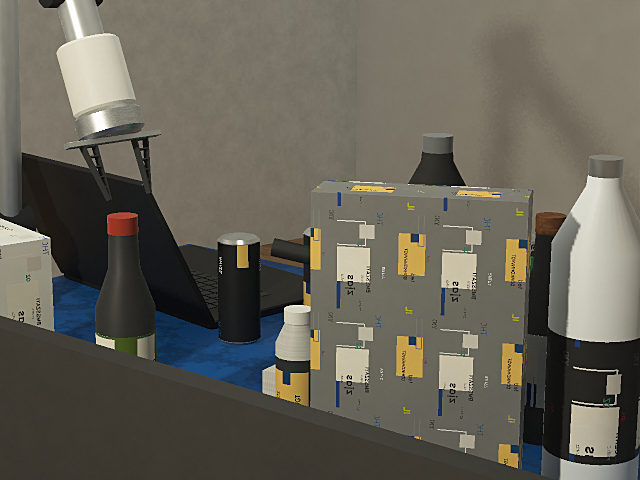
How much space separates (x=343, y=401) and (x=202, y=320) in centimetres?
56.2

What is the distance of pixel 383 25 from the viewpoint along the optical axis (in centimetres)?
500.8

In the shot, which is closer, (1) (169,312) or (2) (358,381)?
(2) (358,381)

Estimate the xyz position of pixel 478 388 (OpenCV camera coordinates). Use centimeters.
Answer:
(13.8, 12.9, 115.3)

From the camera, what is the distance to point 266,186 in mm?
4968

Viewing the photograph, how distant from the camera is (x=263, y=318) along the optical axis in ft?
5.792

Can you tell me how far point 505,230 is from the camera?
1116 mm

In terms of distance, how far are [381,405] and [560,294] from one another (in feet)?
0.612

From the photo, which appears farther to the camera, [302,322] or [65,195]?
[65,195]

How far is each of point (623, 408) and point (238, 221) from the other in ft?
12.415

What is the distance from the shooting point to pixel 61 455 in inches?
37.67

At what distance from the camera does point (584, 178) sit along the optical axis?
4381 mm

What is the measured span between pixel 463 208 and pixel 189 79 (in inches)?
142.67

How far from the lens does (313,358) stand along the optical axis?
118.1cm

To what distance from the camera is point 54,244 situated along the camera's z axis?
1.914 m

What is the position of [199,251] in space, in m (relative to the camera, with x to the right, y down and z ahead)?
(-0.189, 0.018, 2.078)

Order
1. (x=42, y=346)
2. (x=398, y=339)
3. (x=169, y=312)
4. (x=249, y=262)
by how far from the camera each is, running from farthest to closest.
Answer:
(x=169, y=312) > (x=249, y=262) > (x=398, y=339) > (x=42, y=346)

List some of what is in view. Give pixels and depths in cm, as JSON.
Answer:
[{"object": "laptop", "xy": [163, 266], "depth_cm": 169.8}]
